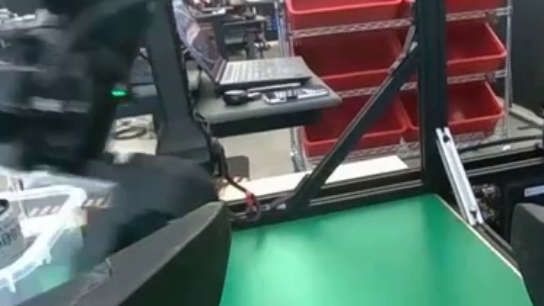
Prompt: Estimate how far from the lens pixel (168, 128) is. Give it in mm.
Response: around 624 mm

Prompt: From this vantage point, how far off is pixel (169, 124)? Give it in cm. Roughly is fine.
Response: around 62 cm

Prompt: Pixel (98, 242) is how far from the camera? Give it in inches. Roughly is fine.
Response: around 10 in

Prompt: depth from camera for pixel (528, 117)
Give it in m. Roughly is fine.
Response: around 3.05 m

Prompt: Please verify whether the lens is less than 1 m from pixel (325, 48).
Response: no

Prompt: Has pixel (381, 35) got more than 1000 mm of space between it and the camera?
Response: yes

